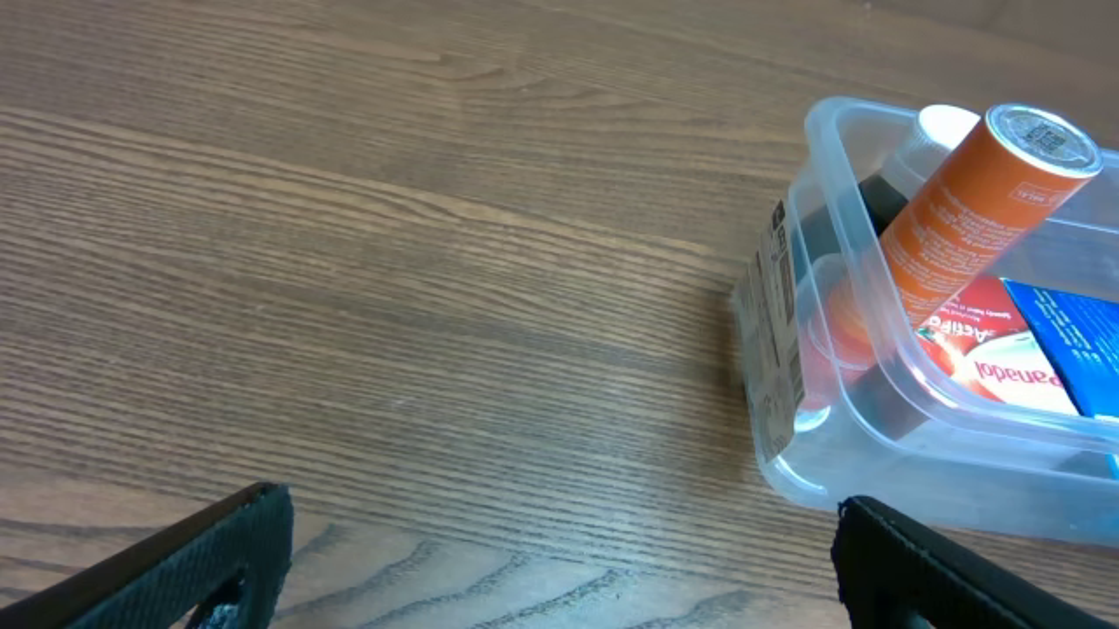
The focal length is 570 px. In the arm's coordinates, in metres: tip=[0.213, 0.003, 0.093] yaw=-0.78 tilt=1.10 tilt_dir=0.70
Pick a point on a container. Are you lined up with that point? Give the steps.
Container: pixel (992, 483)
Where the gripper would land, going straight down: (493, 616)
Gap right in the picture ≈ 0.170 m
Gap up in the picture ≈ 0.043 m
Picture right, in the arm's axes = (cos(yaw), sin(yaw)) = (cos(-0.78), sin(-0.78)) = (0.711, -0.703)
Picture up, in the arm's axes = (-sin(yaw), cos(yaw)) = (0.703, 0.711)
Move = gap right × picture right + gap up × picture up = 0.170 × (0.711, -0.703) + 0.043 × (0.703, 0.711) = (0.151, -0.089) m
Target = tip + move = (0.213, 0.003) + (0.151, -0.089) = (0.364, -0.086) m
Length of the move = √(0.151² + (-0.089)²) = 0.175 m
Lined up (within 0.02 m)? 0.175 ≥ 0.02, so no
